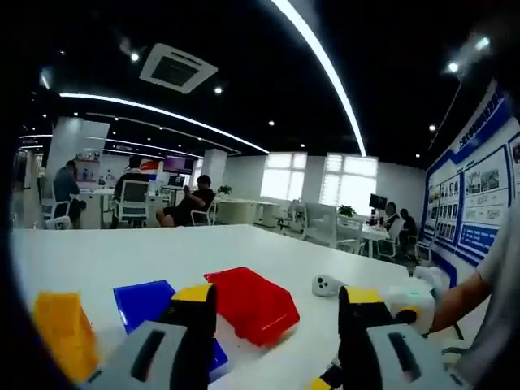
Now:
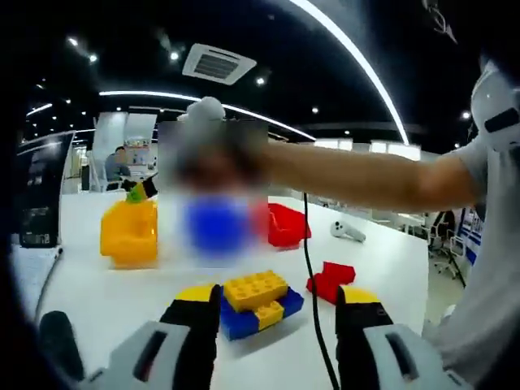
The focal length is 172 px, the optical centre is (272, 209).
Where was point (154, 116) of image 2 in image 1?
[107, 125]
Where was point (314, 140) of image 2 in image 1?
[267, 154]
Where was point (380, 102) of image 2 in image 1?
[341, 115]
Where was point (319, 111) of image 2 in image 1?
[276, 124]
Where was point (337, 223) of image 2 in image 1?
[320, 279]
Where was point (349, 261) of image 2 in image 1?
hidden
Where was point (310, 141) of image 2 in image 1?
[264, 155]
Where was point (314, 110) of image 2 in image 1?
[271, 122]
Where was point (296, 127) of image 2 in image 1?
[250, 141]
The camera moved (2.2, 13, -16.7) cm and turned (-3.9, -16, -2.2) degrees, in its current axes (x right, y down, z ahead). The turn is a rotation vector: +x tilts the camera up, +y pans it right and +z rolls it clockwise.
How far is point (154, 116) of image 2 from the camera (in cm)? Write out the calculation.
In image 1: (107, 125)
Lens distortion: too large to triangulate
Depth ~ 280.8 cm
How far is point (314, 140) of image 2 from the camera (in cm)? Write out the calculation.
In image 1: (267, 154)
Lens distortion: too large to triangulate
Depth ~ 556.5 cm
